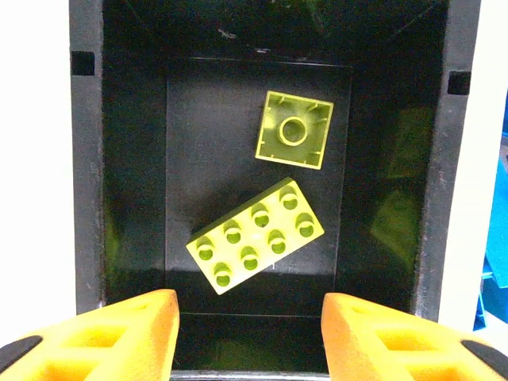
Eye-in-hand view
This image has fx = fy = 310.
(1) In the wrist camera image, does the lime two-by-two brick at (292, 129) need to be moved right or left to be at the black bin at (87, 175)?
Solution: left
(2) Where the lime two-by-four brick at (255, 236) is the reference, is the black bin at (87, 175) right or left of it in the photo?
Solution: left
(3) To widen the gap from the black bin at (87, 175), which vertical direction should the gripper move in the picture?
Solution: down
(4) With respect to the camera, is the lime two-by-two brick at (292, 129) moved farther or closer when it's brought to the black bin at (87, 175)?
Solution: closer
